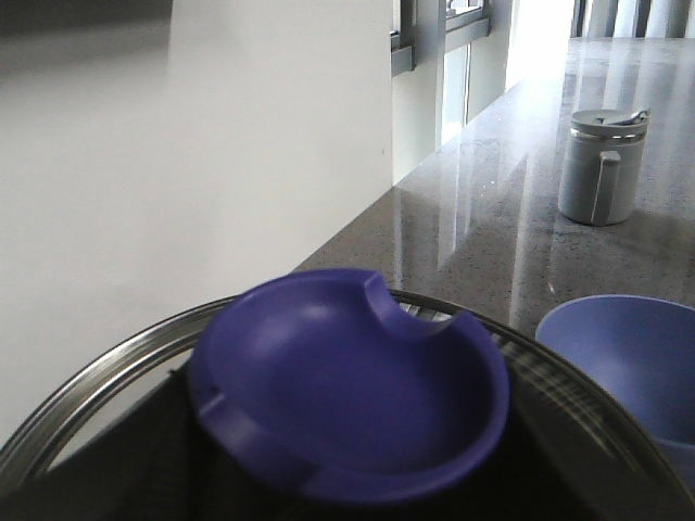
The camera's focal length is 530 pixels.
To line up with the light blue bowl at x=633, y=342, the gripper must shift right.
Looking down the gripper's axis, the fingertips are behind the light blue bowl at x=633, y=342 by 0.257 m.
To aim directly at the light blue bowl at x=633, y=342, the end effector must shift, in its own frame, down.
